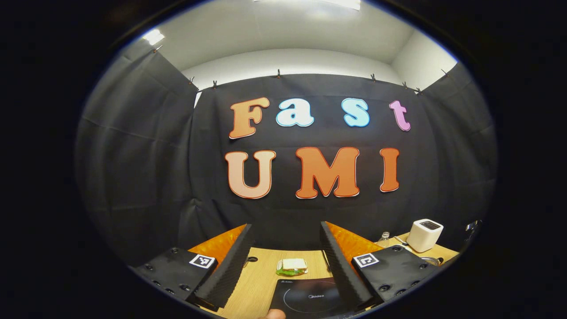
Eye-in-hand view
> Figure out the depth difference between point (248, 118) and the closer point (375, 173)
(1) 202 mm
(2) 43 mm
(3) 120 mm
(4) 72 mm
1
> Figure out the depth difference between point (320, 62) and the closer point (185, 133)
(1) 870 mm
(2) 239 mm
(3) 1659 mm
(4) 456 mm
4
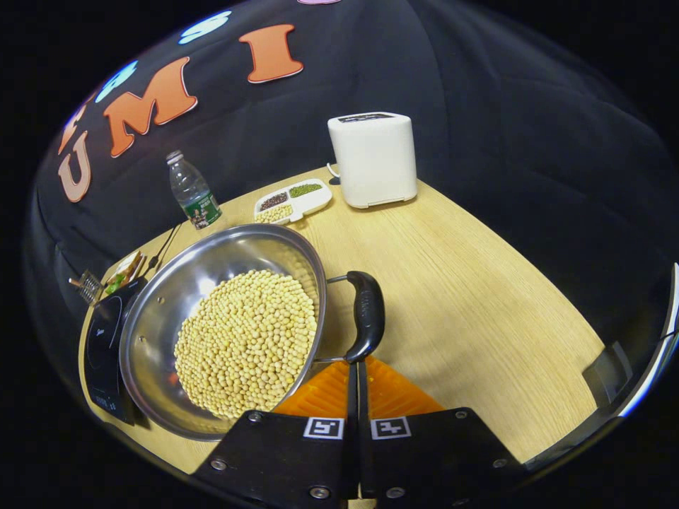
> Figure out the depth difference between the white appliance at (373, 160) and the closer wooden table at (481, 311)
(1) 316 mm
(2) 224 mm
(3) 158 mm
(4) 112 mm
4
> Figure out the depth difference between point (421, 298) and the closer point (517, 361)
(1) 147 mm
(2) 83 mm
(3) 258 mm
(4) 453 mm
2
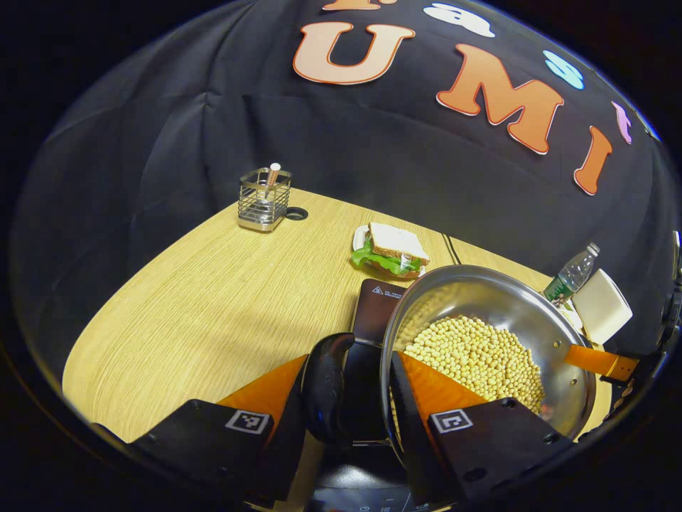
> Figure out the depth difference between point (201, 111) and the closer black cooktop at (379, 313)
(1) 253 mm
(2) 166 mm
1
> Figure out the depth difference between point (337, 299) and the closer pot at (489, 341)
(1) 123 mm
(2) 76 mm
1
